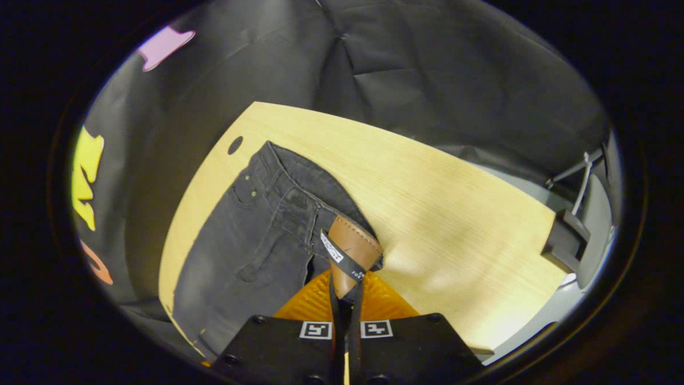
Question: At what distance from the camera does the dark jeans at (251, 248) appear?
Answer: It's roughly 229 millimetres from the lens.

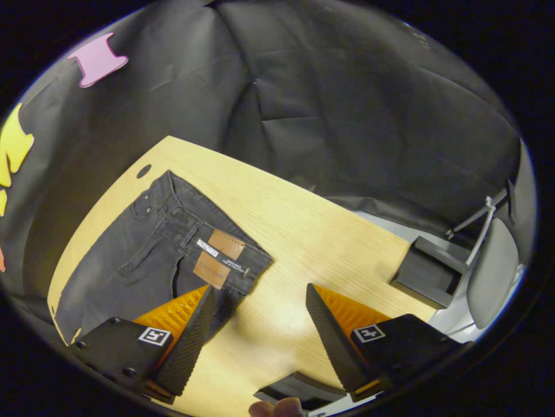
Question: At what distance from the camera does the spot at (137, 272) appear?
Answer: It's roughly 205 millimetres from the lens.

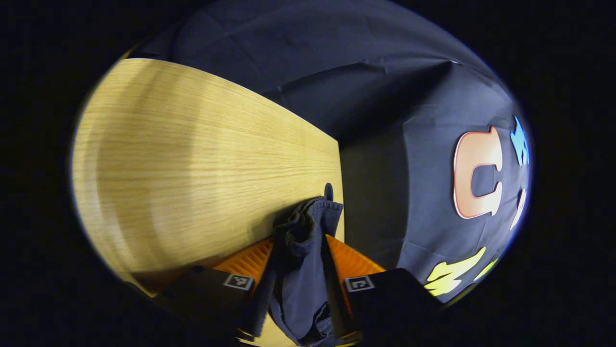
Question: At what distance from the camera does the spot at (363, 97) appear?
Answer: It's roughly 350 millimetres from the lens.

